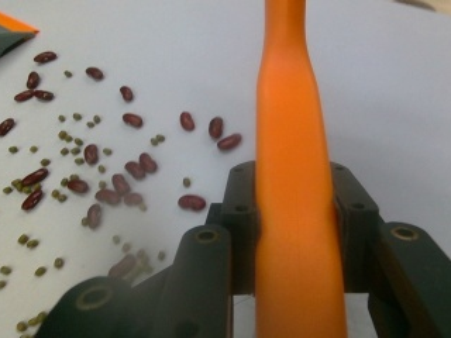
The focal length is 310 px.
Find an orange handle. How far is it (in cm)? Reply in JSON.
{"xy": [299, 289], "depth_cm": 7.2}
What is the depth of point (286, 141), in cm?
8.8
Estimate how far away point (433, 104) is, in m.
0.197
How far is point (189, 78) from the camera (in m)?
0.229
